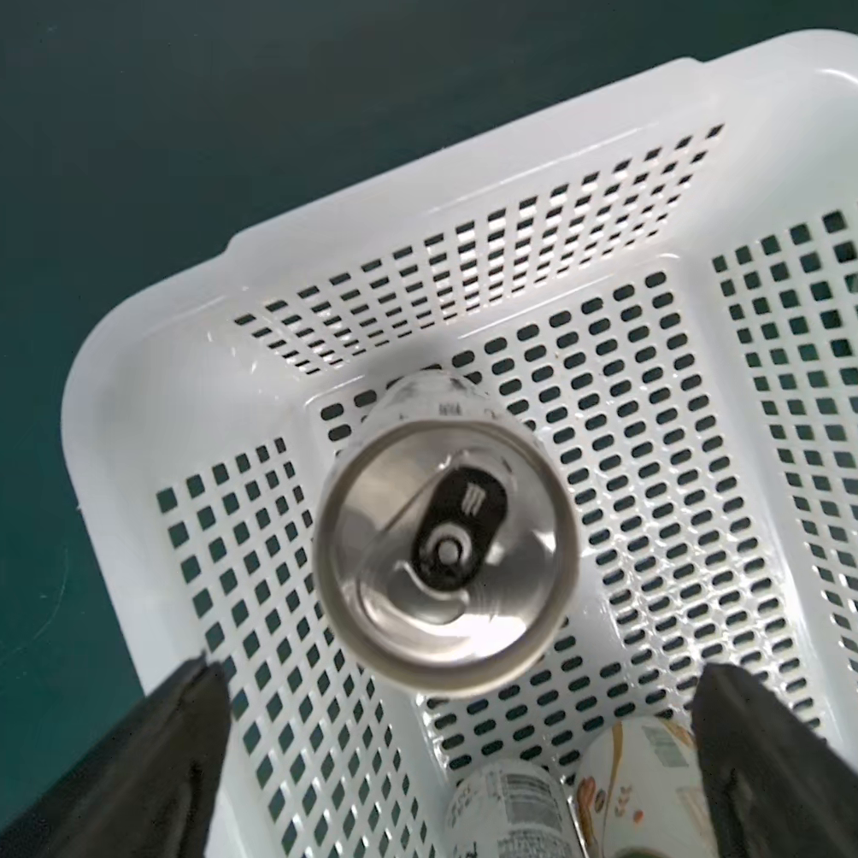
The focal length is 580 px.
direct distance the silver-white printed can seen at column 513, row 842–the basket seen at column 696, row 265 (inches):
9.0
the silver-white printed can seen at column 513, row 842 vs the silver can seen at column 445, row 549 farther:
silver-white printed can
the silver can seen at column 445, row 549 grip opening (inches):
2.2
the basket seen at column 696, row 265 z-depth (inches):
10.0
